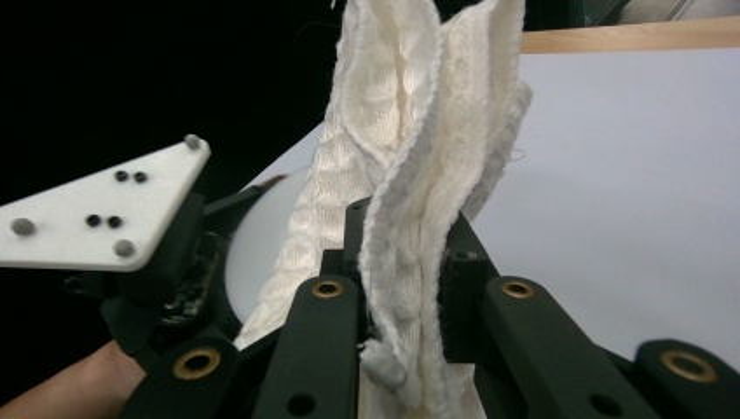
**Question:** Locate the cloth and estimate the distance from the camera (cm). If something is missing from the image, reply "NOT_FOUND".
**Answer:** (411, 219), 9 centimeters

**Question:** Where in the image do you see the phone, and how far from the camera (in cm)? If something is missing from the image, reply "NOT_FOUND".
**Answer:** NOT_FOUND

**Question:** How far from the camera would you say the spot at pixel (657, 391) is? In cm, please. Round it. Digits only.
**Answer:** 5

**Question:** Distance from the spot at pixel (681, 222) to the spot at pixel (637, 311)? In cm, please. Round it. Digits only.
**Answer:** 7

